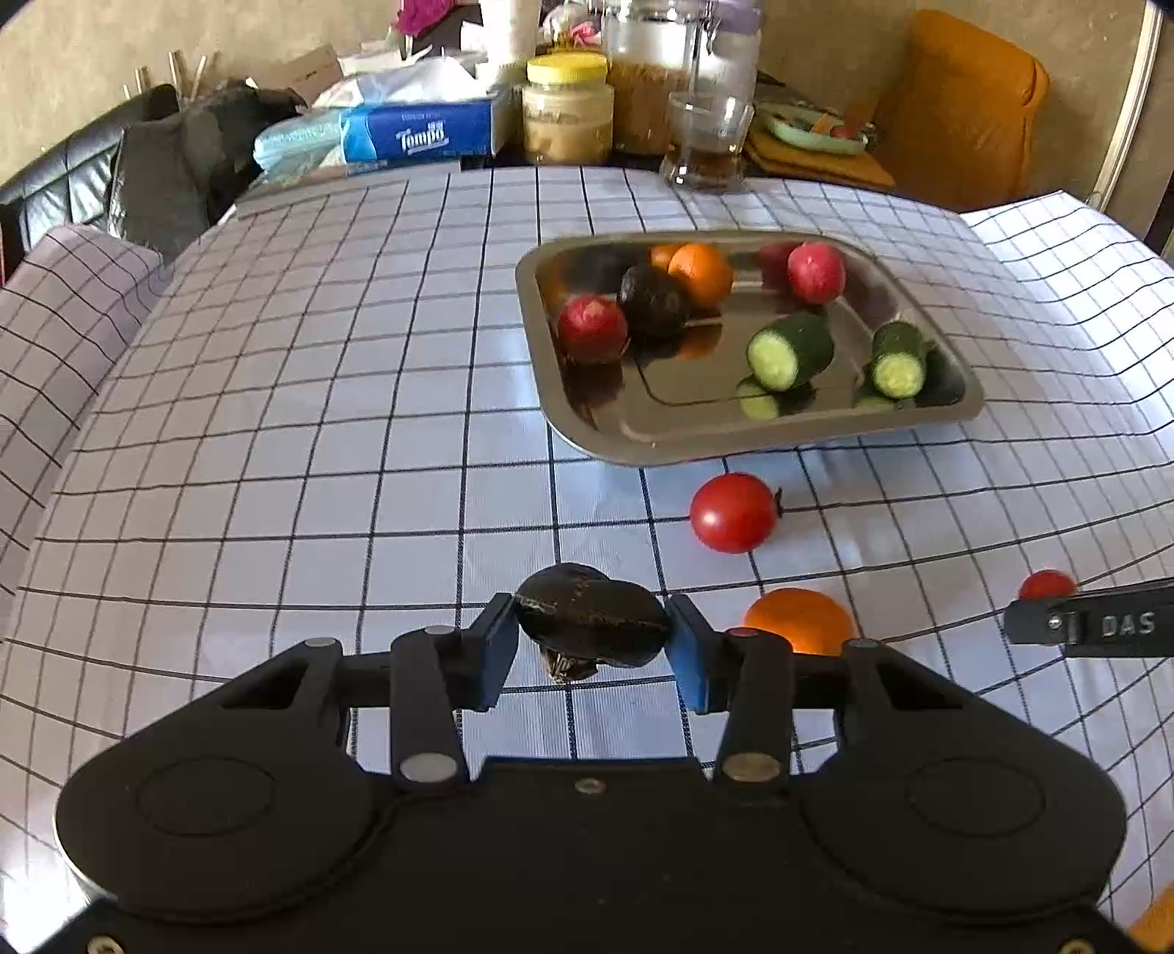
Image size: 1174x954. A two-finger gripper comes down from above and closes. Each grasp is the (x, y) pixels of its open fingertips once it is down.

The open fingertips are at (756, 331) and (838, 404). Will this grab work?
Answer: Yes

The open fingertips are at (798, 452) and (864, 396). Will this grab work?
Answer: No

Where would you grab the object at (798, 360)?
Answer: [[735, 343], [798, 409]]

